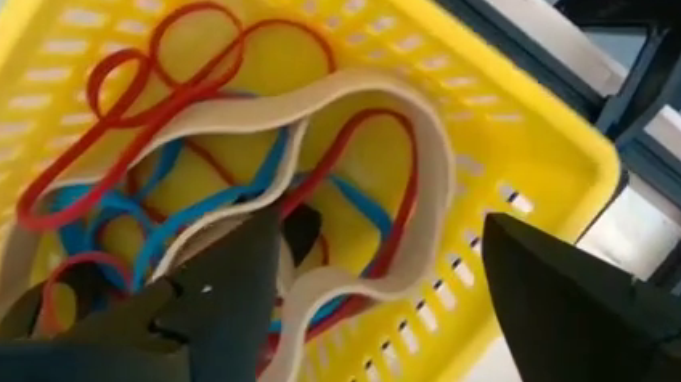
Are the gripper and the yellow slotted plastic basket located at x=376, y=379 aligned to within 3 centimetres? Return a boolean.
false
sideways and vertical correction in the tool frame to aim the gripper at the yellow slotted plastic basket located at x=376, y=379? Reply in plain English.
Move the gripper 0.1 centimetres to the right and 4.7 centimetres down.
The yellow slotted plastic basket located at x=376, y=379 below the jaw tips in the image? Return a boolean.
True.
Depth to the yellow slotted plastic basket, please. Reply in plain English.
Roughly 13.2 centimetres.
